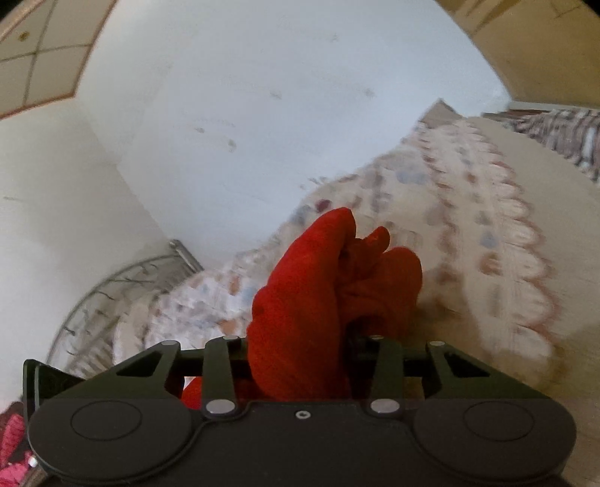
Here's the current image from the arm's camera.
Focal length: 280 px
Locate a white wall and estimate the distance from the camera (m). It may not be in the frame, in which case answer "skip". column 225, row 131, 1.46 metres
Where in the image do you see a metal headboard, and how far from the camera (in m)? It may not be in the frame, in which case answer "skip". column 112, row 292, 1.48 metres
which is nearer, the point at column 467, row 335 or the point at column 116, row 299
Reply in plain English. The point at column 467, row 335 is closest.
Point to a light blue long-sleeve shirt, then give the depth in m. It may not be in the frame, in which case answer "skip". skip
How far off is the point at column 131, row 257 from the point at column 115, row 141? Reply in plain English. Approximately 0.99 metres.
